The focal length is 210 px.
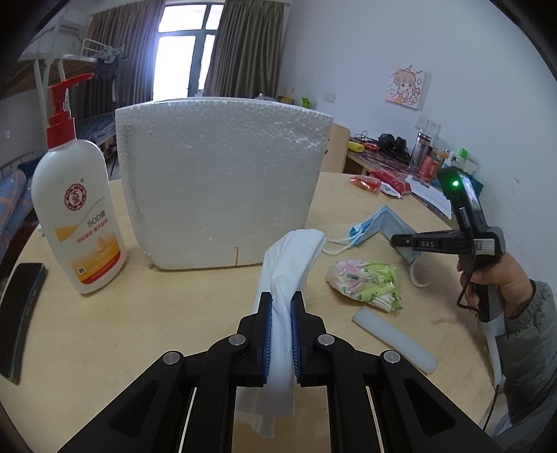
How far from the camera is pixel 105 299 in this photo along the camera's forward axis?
0.157m

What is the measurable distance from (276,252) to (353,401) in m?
0.105

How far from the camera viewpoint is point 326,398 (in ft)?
0.437

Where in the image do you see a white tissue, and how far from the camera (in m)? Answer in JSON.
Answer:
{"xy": [289, 265], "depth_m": 0.125}

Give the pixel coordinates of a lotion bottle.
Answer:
[77, 216]

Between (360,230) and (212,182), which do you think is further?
(360,230)

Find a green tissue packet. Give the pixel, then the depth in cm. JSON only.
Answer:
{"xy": [366, 279], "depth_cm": 20.3}

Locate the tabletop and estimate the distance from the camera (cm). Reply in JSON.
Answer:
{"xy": [174, 314], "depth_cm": 16.9}

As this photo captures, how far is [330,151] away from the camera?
3.099 feet

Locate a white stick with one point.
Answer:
[393,345]

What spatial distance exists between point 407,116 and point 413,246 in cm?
133.5

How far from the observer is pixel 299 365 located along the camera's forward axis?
0.230 ft

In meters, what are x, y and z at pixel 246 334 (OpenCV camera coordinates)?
(-0.014, 0.039, 0.085)

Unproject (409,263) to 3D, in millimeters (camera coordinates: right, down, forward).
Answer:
(199, 32, 286)

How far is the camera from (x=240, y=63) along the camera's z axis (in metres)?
2.403

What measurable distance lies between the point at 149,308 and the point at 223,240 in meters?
0.098

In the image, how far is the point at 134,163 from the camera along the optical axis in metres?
0.125

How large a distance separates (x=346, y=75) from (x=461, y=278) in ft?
6.681

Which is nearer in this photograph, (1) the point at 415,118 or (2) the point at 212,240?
(2) the point at 212,240

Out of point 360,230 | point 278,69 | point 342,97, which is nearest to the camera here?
point 360,230

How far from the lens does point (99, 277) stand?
15.6 centimetres

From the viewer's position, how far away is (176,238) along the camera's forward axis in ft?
0.593
